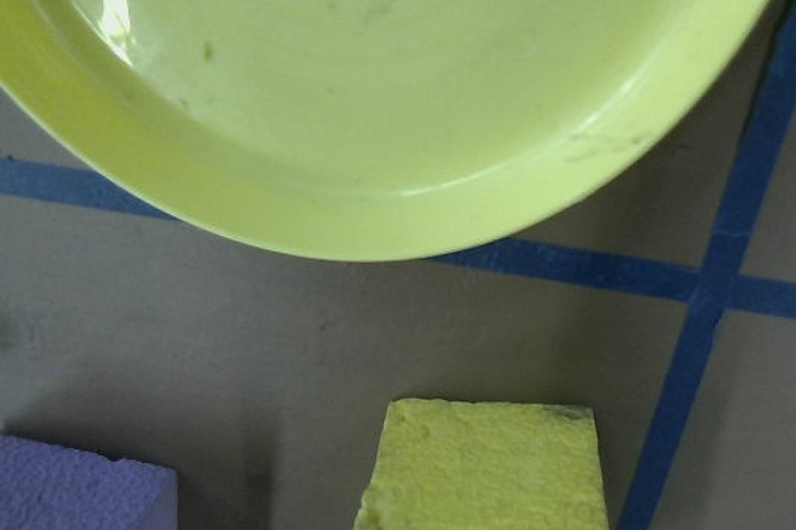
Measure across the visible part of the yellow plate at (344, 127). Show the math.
Real size ≈ 13.8 cm
Opposite edges: (44, 126), (671, 126)
Size in pixels = 671 - 44 = 627 px
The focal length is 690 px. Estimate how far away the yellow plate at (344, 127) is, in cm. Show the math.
Depth = focal length * real size / size in pixels = 690 * 13.8 / 627 = 15.2 cm
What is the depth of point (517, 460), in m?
0.18
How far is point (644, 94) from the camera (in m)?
0.15
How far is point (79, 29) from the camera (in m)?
0.16
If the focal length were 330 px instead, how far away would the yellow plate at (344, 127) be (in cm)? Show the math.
Depth = focal length * real size / size in pixels = 330 * 13.8 / 627 = 7.3 cm
